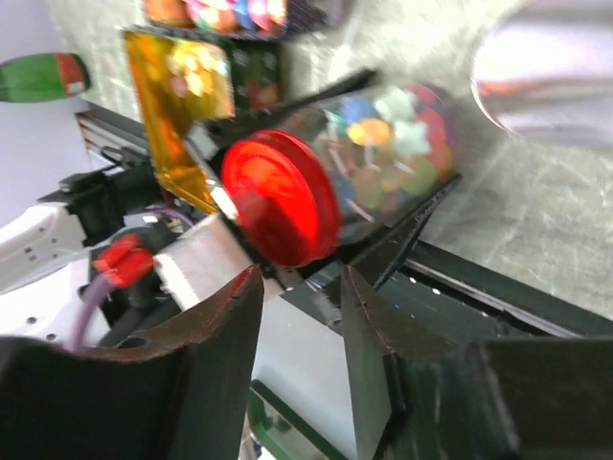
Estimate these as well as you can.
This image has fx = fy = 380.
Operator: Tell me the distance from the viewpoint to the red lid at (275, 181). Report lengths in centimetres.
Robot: Close to 16.3 centimetres.
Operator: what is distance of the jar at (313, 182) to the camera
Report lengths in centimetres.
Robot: It's roughly 15.3 centimetres from the lens.
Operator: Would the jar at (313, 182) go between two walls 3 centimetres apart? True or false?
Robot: false
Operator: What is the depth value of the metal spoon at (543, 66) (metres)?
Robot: 0.134 metres, roughly.
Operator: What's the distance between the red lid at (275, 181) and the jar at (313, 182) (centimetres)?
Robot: It's about 1.9 centimetres.
